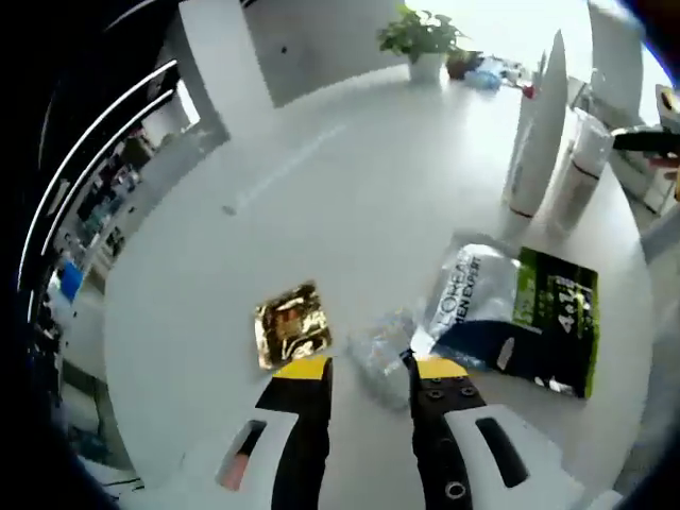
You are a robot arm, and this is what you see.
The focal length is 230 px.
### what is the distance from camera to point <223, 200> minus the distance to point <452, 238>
Something like 0.155 metres.

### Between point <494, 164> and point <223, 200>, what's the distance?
Looks like 0.436 metres.

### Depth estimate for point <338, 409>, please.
Approximately 0.126 metres.

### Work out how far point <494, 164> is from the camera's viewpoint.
Point <494, 164> sits about 0.241 metres away.

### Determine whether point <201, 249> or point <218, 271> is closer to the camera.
Point <218, 271>, I think.

